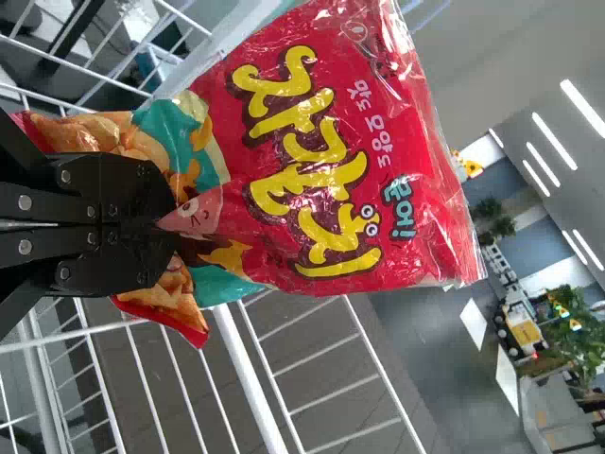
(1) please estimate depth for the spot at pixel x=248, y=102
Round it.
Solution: 0.17 meters
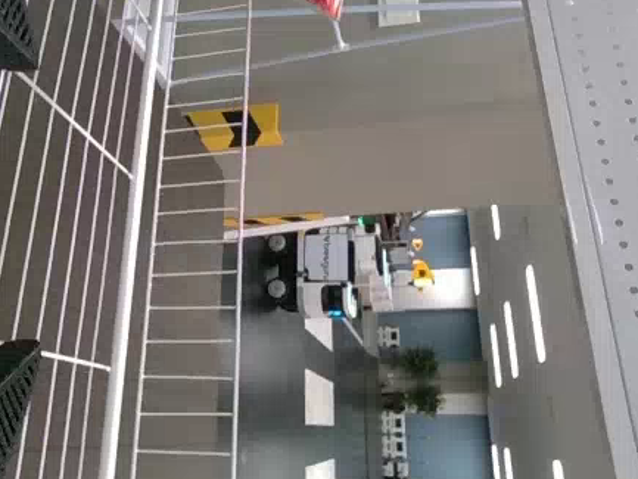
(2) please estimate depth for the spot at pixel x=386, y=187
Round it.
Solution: 2.07 meters
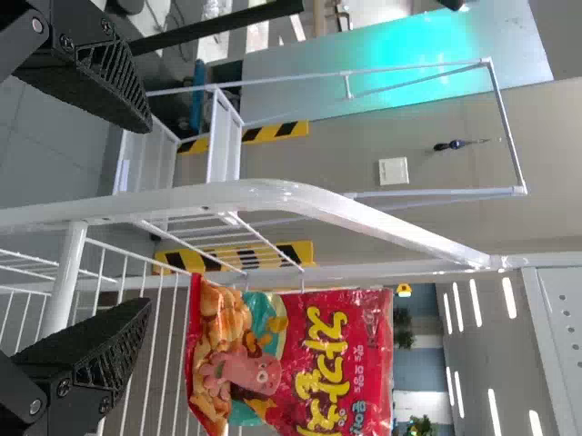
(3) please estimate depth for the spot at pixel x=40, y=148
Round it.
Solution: 1.24 meters
